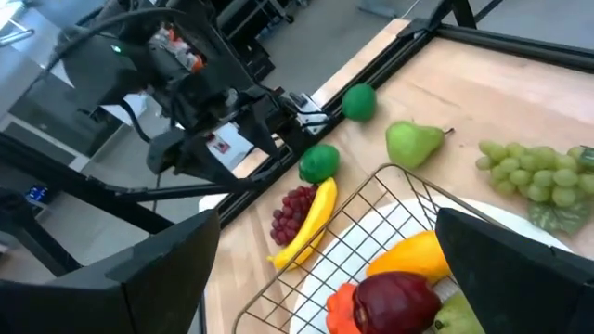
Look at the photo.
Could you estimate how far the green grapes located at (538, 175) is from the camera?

Roughly 12.3 in.

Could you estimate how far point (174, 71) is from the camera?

Roughly 13.7 in.

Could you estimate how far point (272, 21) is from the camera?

Roughly 158.1 in.

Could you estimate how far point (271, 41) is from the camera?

Roughly 162.3 in.

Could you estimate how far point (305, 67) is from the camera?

Roughly 116.0 in.

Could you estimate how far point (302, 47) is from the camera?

Roughly 129.7 in.

